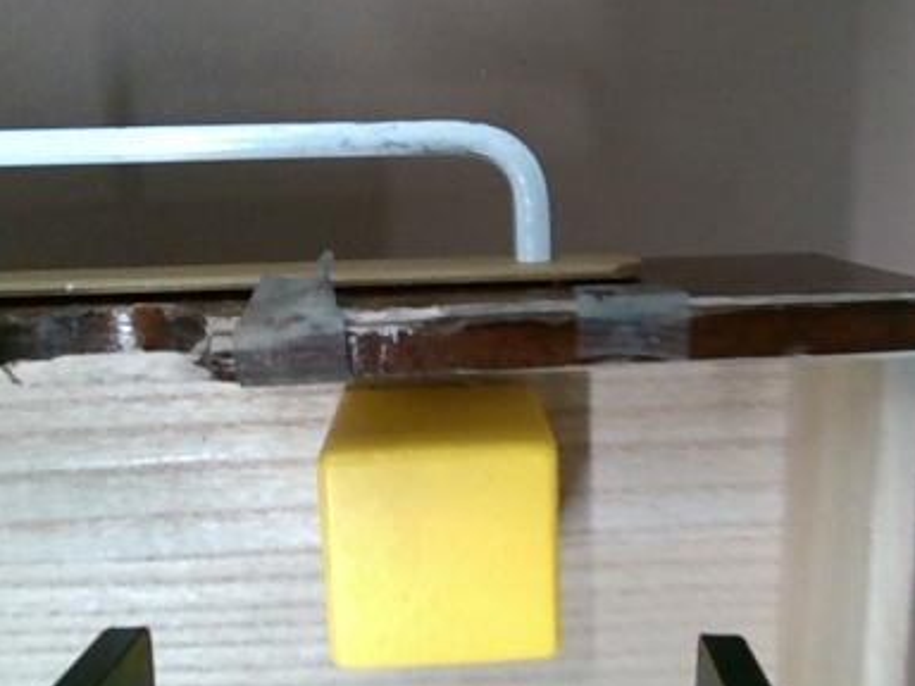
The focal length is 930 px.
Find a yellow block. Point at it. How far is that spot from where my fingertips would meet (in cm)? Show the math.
Where the fingertips would meet: at (433, 656), depth ≈ 16.4 cm
Yellow block: at (437, 472), depth ≈ 18.9 cm
Ahead = object depth − fingertip depth = 18.9 − 16.4 = 2.5 cm
Right of the fingertips ≈ -0.1 cm
Down from the fingertips ≈ -2.9 cm
Distance = √(ahead² + right² + down²) = √(2.5² + (-0.1)² + (-2.9)²) = 3.8 cm
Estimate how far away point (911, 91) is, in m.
0.331
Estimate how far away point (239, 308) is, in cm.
17.4
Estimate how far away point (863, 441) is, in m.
0.203
